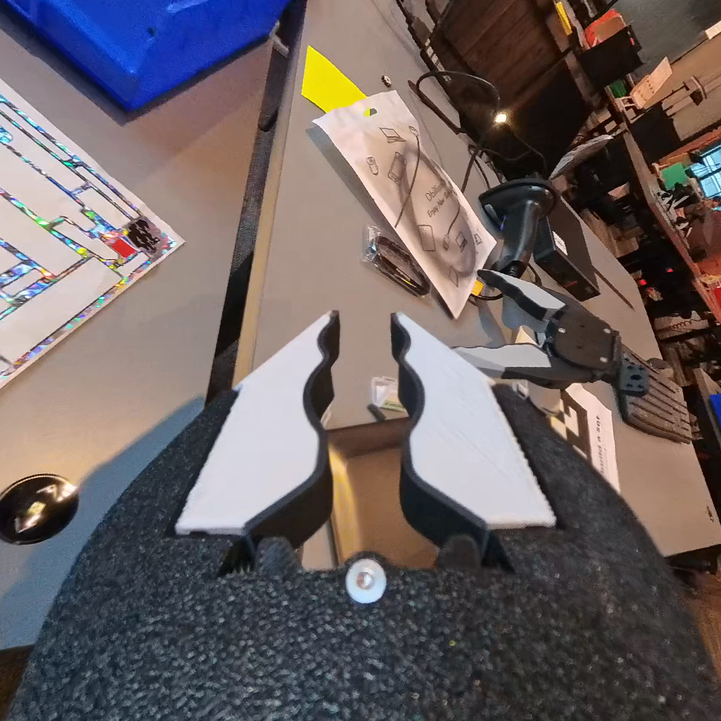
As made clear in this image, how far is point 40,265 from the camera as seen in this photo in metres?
0.23

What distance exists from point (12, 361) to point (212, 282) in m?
0.14

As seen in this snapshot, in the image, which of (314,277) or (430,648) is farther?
(314,277)

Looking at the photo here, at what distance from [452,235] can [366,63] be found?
235 millimetres

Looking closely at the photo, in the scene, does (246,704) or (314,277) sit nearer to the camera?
(246,704)

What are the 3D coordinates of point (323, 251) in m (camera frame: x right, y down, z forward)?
(-0.029, -0.087, 0.279)

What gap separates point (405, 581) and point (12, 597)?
242 mm

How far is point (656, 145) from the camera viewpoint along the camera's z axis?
2.91 metres

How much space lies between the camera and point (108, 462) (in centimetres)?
22.5

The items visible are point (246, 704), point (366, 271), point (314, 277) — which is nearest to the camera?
point (246, 704)

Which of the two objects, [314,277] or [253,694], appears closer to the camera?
[253,694]

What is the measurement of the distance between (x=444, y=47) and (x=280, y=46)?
23.2cm

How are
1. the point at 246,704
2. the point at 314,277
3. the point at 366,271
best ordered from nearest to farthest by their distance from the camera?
1. the point at 246,704
2. the point at 314,277
3. the point at 366,271

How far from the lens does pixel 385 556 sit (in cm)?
22.7

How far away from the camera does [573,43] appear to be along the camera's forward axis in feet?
9.33

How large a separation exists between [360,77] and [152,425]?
0.41m

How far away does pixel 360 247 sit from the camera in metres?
0.31

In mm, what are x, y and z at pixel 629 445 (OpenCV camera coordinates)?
(463, 143, 606)

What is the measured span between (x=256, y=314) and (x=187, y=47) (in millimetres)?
236

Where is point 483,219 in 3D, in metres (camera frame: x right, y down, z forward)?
(0.174, -0.202, 0.495)

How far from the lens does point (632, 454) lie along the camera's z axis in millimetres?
599

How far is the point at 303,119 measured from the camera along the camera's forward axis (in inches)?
12.10

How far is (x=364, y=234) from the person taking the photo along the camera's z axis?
1.040 feet
